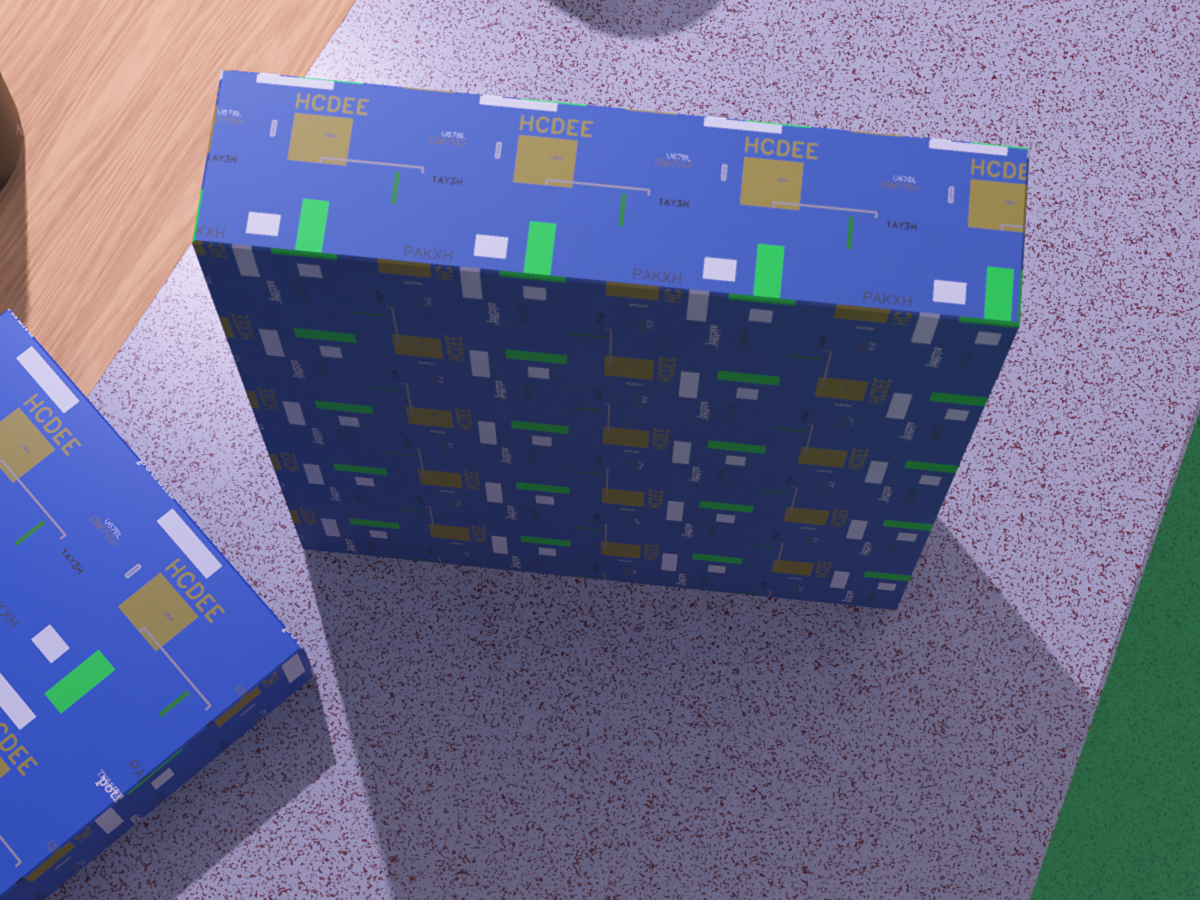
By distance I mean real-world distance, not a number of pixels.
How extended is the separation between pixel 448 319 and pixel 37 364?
0.884ft

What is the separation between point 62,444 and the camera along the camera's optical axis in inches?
36.29

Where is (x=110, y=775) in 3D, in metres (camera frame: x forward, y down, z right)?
(0.883, 0.112, -0.168)

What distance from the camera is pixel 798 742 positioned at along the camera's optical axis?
36.64 inches

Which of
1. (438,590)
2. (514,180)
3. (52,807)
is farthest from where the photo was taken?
(438,590)

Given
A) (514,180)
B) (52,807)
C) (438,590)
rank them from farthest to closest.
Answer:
(438,590) → (52,807) → (514,180)

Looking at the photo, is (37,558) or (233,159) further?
(37,558)

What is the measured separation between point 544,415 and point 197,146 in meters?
0.284

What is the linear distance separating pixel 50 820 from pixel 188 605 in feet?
0.287

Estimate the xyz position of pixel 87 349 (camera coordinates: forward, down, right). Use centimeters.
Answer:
(97.8, -3.8, -19.5)

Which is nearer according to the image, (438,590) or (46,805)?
(46,805)

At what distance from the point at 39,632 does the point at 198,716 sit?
6.4 cm

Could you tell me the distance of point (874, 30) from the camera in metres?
1.024

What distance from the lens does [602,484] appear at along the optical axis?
842mm

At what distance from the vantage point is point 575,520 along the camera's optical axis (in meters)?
0.883

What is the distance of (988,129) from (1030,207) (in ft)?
0.120

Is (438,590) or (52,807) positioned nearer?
(52,807)

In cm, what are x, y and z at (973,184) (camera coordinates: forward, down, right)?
(68.9, -7.1, 10.0)

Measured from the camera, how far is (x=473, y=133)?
693mm

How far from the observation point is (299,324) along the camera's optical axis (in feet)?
2.402

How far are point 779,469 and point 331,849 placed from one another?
232 millimetres

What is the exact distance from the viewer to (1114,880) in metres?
1.559

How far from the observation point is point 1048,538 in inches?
37.64
